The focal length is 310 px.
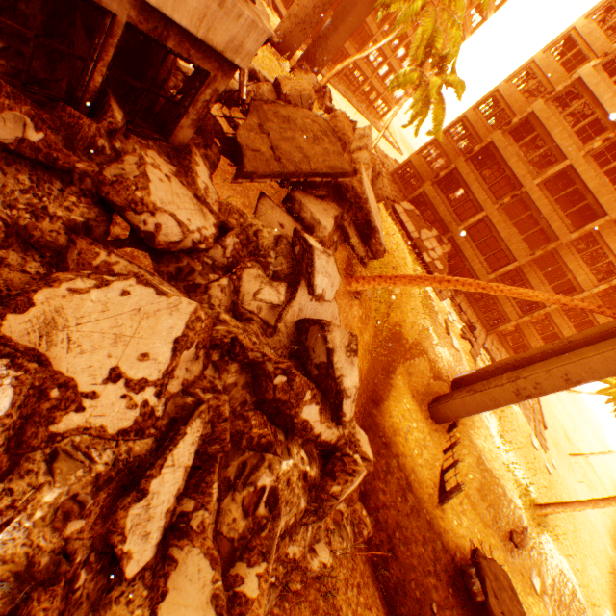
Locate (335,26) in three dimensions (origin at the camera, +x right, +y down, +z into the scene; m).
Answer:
(1.75, -17.98, 19.67)

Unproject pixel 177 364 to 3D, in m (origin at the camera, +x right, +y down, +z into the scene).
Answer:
(-1.55, 0.67, 3.66)

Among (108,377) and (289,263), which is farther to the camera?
(289,263)

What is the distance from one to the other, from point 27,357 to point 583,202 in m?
31.2

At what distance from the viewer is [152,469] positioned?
325 cm

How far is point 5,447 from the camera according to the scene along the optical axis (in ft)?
8.91

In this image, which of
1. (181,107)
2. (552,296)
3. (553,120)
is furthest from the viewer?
(553,120)

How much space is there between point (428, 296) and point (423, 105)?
1290cm

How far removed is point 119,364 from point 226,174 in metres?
6.08

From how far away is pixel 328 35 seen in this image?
20.0m

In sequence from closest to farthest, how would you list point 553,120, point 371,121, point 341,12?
point 341,12 < point 553,120 < point 371,121

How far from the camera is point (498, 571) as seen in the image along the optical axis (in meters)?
12.9

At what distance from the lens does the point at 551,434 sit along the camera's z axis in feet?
108

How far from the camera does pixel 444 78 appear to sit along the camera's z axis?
19.1m

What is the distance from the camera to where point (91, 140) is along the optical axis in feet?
14.4

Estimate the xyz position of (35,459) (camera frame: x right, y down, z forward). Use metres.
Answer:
(-2.55, 1.42, 2.88)

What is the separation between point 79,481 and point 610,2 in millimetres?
41708

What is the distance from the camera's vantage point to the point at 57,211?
158 inches

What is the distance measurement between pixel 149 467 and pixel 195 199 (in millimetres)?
4612

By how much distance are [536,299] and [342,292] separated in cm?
531

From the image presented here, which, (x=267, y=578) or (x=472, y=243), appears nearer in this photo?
(x=267, y=578)

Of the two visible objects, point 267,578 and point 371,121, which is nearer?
point 267,578

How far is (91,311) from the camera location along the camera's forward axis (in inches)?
133
